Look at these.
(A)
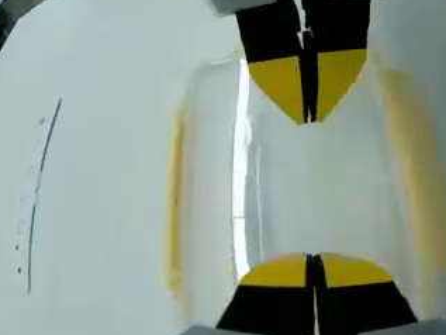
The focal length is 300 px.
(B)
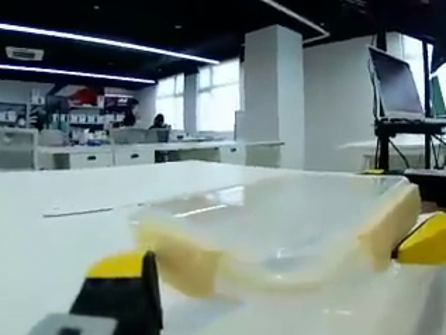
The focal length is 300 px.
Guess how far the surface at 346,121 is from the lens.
approximately 4337 millimeters
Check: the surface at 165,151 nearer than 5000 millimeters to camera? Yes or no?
yes
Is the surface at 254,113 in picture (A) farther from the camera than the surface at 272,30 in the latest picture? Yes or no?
no
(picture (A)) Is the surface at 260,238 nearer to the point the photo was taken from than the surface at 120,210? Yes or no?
yes
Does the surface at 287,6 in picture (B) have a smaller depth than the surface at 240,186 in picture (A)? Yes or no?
no
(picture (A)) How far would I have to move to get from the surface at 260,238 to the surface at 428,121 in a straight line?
approximately 164 millimeters
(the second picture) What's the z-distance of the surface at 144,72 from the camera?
approximately 6248 millimeters
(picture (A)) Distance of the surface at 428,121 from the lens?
approximately 193 millimeters
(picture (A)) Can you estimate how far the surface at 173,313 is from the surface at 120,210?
approximately 113 millimeters
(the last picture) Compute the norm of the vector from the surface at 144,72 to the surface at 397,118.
approximately 6288 millimeters
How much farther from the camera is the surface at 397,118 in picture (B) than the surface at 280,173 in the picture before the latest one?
472 millimeters
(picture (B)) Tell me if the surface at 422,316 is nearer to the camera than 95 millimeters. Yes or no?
no
